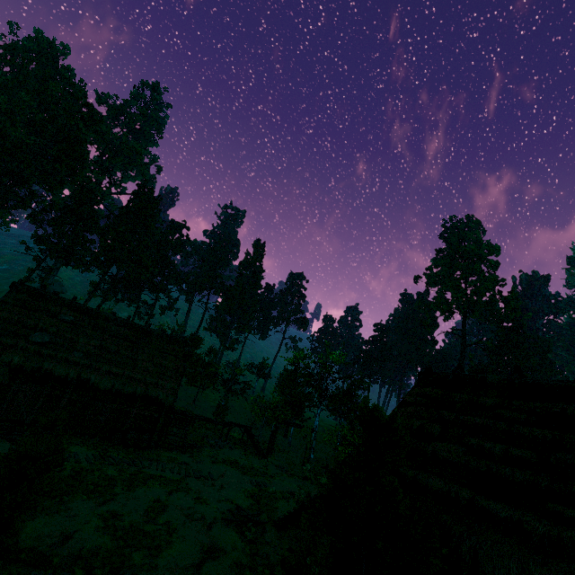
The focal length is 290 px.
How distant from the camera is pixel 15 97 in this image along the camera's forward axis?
46.3 metres

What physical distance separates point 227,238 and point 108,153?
2846cm

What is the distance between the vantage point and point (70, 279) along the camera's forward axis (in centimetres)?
7938

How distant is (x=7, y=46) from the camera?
51781 millimetres

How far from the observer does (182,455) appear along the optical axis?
20.2 m

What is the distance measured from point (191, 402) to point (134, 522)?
114 feet

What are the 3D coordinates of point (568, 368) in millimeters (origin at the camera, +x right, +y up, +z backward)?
(68726, -19903, -70375)

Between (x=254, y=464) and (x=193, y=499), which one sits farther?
(x=254, y=464)

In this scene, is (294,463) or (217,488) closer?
(217,488)

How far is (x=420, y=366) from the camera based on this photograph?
67.5 metres

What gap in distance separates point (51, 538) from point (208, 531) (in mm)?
5090

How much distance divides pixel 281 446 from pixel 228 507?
24.2m

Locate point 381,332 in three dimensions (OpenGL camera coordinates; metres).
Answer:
(21.31, -10.30, -65.25)

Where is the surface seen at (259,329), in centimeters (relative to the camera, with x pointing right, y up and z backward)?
(-653, -964, -6631)

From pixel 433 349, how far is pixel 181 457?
64169 millimetres

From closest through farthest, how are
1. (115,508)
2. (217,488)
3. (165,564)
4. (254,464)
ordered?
1. (165,564)
2. (115,508)
3. (217,488)
4. (254,464)

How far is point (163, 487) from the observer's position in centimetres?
1373

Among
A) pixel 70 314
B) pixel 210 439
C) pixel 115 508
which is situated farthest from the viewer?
pixel 210 439

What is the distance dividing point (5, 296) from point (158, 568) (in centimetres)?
1964

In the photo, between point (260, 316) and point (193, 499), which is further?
point (260, 316)

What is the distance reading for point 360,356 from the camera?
203ft

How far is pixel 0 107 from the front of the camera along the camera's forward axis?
44.2 m

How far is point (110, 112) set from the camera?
6028cm
